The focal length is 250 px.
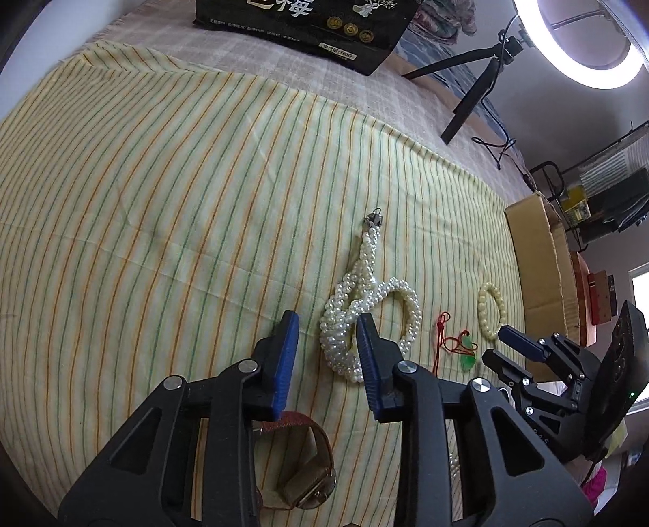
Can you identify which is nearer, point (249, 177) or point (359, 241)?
point (249, 177)

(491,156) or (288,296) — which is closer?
(288,296)

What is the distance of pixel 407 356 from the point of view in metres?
0.149

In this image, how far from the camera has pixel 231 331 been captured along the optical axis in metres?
0.109

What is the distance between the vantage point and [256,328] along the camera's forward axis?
0.376ft

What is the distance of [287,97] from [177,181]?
111mm

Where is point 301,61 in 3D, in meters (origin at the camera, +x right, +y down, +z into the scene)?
(-0.025, -0.200, 0.200)

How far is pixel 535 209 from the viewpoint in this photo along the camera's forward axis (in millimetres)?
240

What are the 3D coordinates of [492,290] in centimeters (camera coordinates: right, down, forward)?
(17.3, 3.6, 21.6)

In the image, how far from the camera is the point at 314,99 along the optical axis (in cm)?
18.0

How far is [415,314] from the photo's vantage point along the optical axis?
0.155 m

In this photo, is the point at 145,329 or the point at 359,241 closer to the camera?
the point at 145,329

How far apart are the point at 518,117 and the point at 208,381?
7.171 feet

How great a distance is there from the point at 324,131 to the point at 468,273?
0.176m

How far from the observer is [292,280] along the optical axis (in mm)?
130

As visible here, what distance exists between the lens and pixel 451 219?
0.214m

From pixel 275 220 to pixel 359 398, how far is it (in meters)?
0.113
